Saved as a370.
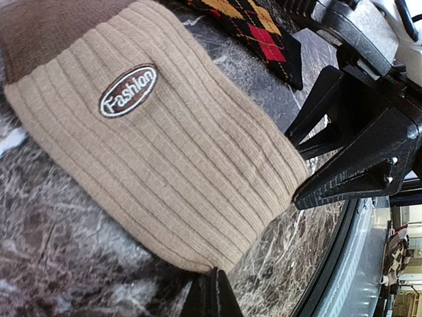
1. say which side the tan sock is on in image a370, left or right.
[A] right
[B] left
B
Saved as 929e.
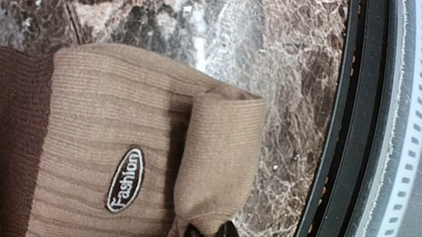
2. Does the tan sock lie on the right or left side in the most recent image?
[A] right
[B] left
B
